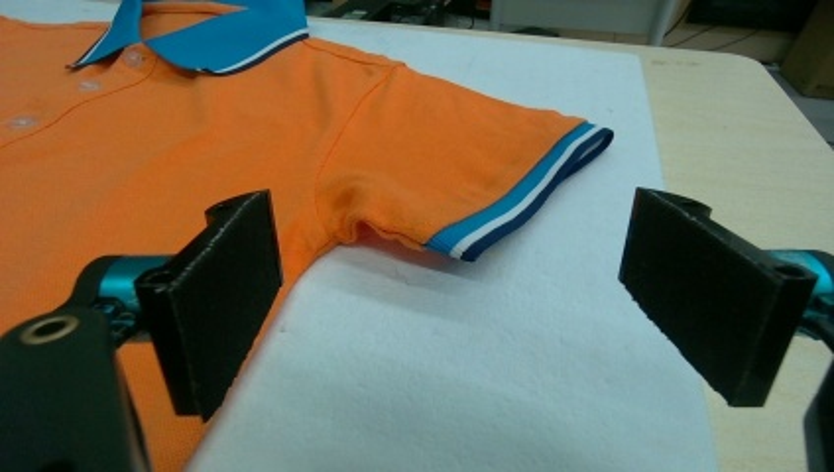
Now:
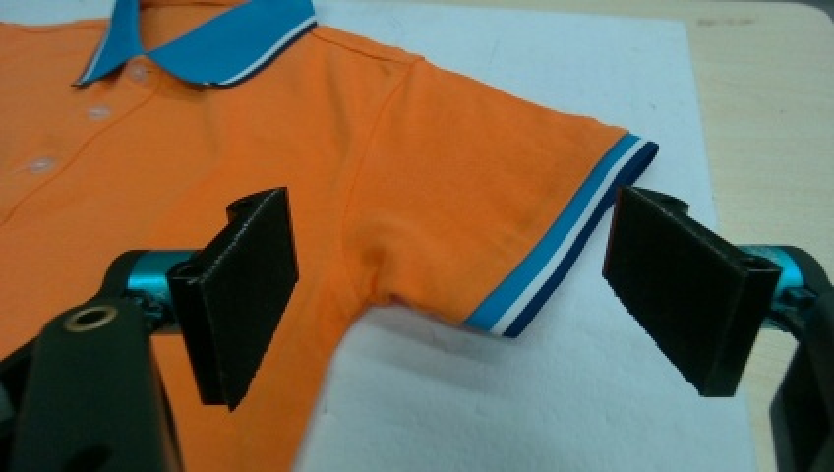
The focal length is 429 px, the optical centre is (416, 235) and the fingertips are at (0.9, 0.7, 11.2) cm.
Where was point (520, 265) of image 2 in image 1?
[482, 210]
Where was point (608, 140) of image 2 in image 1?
[568, 126]
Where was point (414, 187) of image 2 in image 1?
[387, 155]
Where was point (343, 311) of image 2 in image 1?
[310, 244]
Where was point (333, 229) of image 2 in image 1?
[307, 182]
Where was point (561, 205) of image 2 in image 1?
[524, 171]
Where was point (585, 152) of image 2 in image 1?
[546, 134]
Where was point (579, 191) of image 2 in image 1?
[540, 162]
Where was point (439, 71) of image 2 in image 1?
[418, 74]
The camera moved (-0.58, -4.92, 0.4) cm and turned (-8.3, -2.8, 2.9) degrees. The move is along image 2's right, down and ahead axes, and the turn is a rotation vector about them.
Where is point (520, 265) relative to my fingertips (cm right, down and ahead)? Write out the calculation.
Same point in image 1: (482, 210)
Lens distortion: small
Without the rotation = (482, 210) rotated by (8.3, 2.8, -2.9) degrees = (502, 142)
Disparity in y = 142 − 265 = -123 px
Pixels from centre = 142 − 235 = -93 px
Depth = (focal length × move down − pixels from centre × move ahead) / disparity = (429 × (-4.92) − (-93) × 0.4) / (-123) = (-2110.68 − (-37.2)) / (-123) = -2073.48 / (-123) = 16.9 cm
Right of the camera = (x − centre x) × depth / focal length = (520 − 416) × 16.9 / 429 = 4.1 cm
Down from the camera = (y − centre y) × depth / focal length = (265 − 235) × 16.9 / 429 = 1.2 cm
Offset = (right, down, depth) − fingertips = (4.1, 1.2, 16.9) − (0.9, 0.7, 11.2) = (3.2, 0.5, 5.7) cm
Between the fingers? no
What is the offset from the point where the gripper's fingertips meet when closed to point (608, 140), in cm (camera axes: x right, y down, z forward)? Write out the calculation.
Same point in image 1: (568, 126)
Lens distortion: small
Without the rotation = (568, 126) rotated by (8.3, 2.8, -2.9) degrees = (593, 45)
Disparity in y = 45 − 140 = -95 px
Pixels from centre = 45 − 235 = -190 px
Depth = (focal length × move down − pixels from centre × move ahead) / disparity = (429 × (-4.92) − (-190) × 0.4) / (-95) = (-2110.68 − (-76)) / (-95) = -2034.68 / (-95) = 21.4 cm
Right of the camera = (x − centre x) × depth / focal length = (608 − 416) × 21.4 / 429 = 9.6 cm
Down from the camera = (y − centre y) × depth / focal length = (140 − 235) × 21.4 / 429 = -4.7 cm
Offset = (right, down, depth) − fingertips = (9.6, -4.7, 21.4) − (0.9, 0.7, 11.2) = (8.7, -5.4, 10.2) cm
Between the fingers? no
